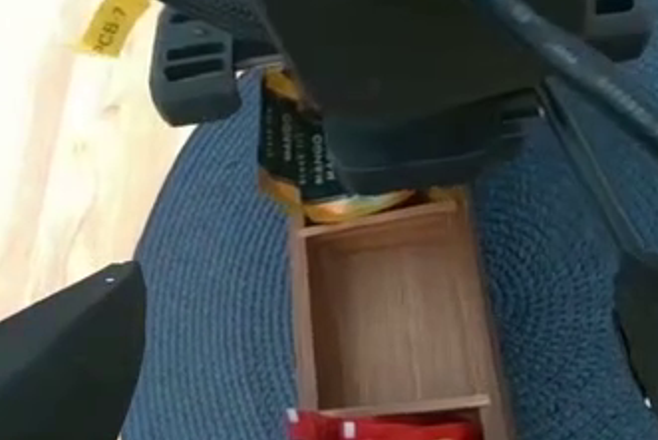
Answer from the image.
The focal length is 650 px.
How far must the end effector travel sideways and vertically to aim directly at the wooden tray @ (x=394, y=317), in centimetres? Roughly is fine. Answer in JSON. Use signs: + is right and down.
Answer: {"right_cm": 3, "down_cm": 11}
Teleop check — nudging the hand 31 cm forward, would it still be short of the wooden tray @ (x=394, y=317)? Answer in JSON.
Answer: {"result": false}
